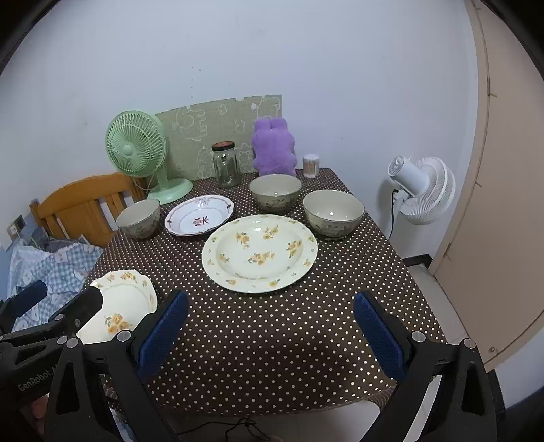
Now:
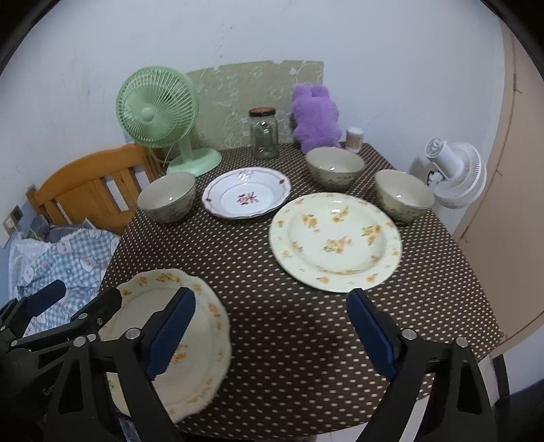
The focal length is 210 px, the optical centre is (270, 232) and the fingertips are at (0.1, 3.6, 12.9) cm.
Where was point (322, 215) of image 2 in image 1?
[254, 233]
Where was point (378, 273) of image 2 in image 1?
[281, 279]
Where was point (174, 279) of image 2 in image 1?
[132, 278]
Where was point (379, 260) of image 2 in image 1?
[288, 269]
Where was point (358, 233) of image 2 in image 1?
[284, 247]
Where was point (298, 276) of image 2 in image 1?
[212, 278]
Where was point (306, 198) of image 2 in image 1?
[242, 219]
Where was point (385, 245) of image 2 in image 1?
[299, 257]
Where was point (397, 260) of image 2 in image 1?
[306, 269]
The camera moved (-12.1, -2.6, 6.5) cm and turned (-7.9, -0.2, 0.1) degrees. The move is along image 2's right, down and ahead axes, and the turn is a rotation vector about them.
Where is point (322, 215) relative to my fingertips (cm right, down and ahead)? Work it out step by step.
In image 1: (254, 233)
Lens distortion: small
With the camera's turn undone = (254, 233) rotated by (7.9, 0.2, -0.1) degrees = (255, 204)
Parallax in x = 255 - 322 = -67 px
Pixels from centre = 255 - 270 = -15 px
Depth = (focal length * move right - pixels from centre * move ahead) / parallax = (210 * (-12.1) - (-15) * 6.5) / (-67) = (-2541 - (-97.5)) / (-67) = -2443.5 / (-67) = 36.5 cm
Right of the camera ~ 9.2 cm
Down from the camera ~ -3.1 cm
From the fingertips = (right, down, depth) - fingertips = (9.2, -3.1, 36.5) - (0.1, 3.6, 12.9) = (9.1, -6.7, 23.6) cm
Between the fingers? no
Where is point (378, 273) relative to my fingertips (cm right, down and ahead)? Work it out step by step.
In image 1: (281, 279)
Lens distortion: too large to triangulate
Depth ~ 24.3 cm
Right of the camera ~ 14.1 cm
Down from the camera ~ 5.2 cm
From the fingertips = (right, down, depth) - fingertips = (14.1, 5.2, 24.3) - (0.1, 3.6, 12.9) = (14.0, 1.6, 11.4) cm
Between the fingers? no
